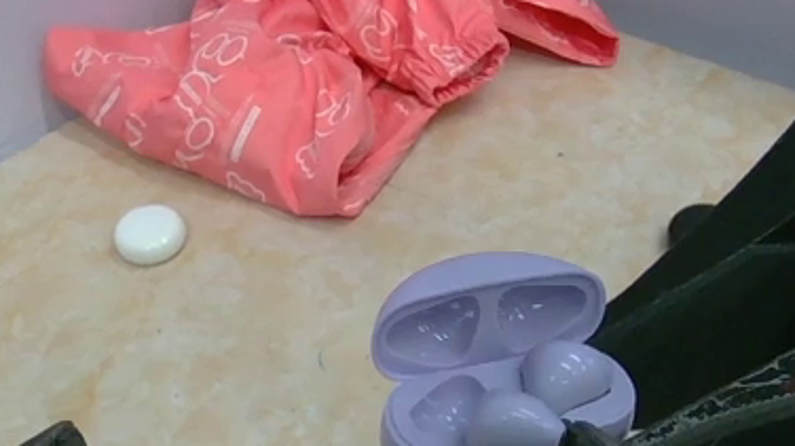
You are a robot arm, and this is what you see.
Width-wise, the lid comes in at 2.0 cm.
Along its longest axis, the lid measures 4.5 cm.
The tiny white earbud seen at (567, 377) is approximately 1.6 cm in width.
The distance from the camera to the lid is 15.3 cm.
